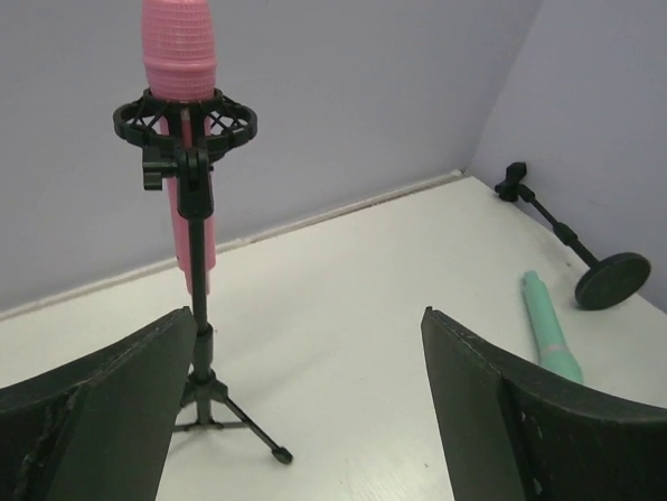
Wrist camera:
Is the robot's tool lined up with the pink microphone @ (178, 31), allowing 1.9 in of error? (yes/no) no
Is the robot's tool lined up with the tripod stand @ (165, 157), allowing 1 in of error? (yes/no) no
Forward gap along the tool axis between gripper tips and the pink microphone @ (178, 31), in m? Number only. 0.19
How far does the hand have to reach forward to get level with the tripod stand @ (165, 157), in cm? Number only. 12
